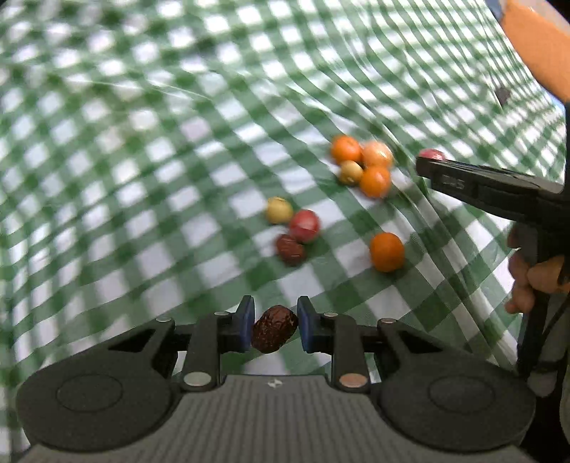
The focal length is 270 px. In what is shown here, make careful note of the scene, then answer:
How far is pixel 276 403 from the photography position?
52 mm

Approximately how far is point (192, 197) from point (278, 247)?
12.9cm

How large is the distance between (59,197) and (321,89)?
1.530 ft

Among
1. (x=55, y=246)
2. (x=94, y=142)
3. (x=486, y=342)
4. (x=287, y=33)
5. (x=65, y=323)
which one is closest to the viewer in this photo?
(x=486, y=342)

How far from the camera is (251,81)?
1.208 feet

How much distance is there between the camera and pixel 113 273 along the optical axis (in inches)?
10.10

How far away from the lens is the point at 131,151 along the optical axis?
1.119 ft

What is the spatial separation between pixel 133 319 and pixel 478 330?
1.059ft

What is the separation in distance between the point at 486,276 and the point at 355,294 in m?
0.15

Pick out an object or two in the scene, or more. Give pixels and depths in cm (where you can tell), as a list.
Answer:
- red fruit [431,154]
- dark red date [275,332]: 13.5 cm
- yellow fruit [279,210]: 26.6 cm

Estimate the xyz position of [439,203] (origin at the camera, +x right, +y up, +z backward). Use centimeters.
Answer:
(18.7, 4.0, -26.2)

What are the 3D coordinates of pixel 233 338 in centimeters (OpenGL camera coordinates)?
(-1.6, -3.8, -9.3)

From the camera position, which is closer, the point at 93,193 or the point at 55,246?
the point at 55,246

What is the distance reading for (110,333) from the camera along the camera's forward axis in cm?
21.4

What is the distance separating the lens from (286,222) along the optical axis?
272 millimetres

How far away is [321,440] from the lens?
0.131 ft

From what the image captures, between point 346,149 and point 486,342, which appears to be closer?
point 486,342

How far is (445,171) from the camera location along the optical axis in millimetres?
139
